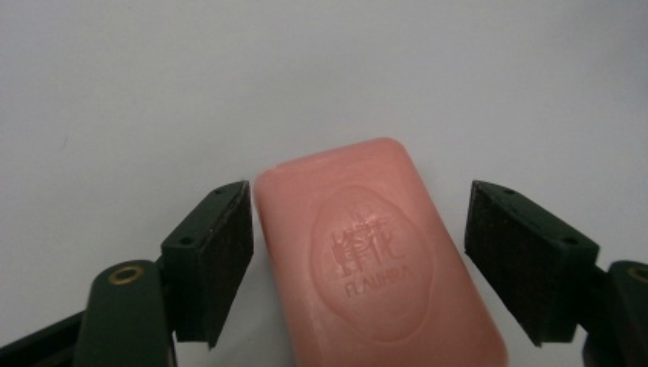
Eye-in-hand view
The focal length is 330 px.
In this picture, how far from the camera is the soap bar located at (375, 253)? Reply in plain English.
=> Looking through the camera, the soap bar located at (375, 253) is about 8.9 cm away.
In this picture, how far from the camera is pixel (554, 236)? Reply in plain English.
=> Looking through the camera, pixel (554, 236) is about 6.8 cm away.
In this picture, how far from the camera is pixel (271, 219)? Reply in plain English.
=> Looking through the camera, pixel (271, 219) is about 9.6 cm away.
